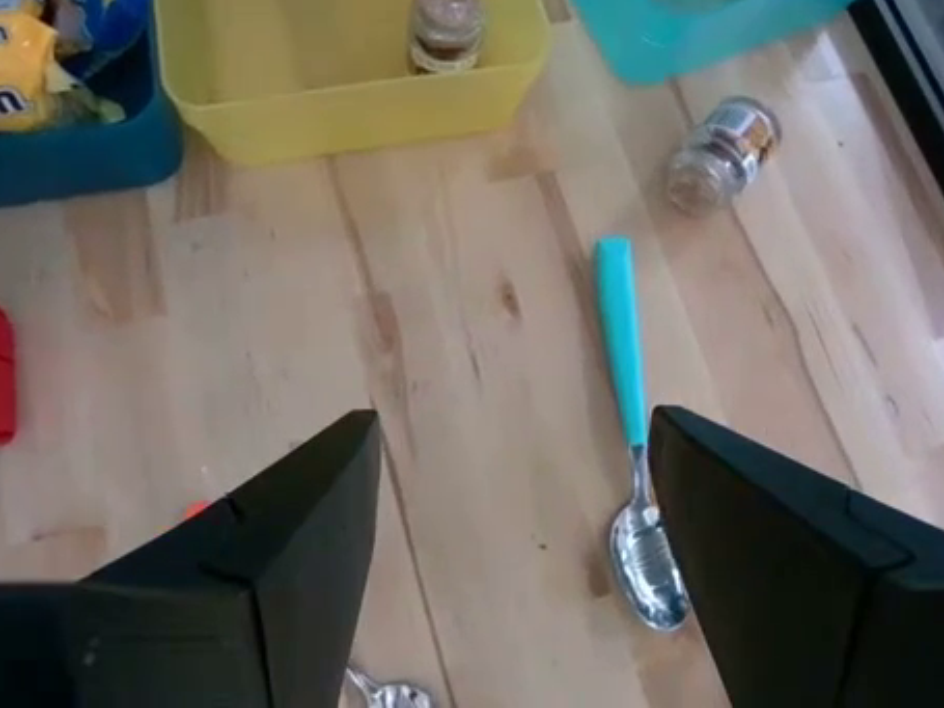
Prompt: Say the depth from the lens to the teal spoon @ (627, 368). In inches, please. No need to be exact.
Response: Approximately 14 in.

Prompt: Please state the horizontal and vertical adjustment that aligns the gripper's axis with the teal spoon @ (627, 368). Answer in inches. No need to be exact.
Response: You'd move 3 in right and 3 in down.

